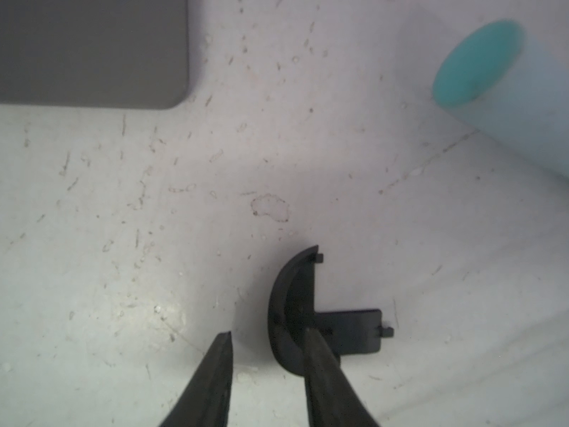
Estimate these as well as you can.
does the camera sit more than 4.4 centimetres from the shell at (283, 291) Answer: Yes
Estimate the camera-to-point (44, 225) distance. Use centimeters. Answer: Close to 8.6 centimetres.
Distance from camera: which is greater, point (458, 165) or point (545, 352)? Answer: Point (545, 352) sits farther back.
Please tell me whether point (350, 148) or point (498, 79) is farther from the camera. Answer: Point (350, 148) is more distant.
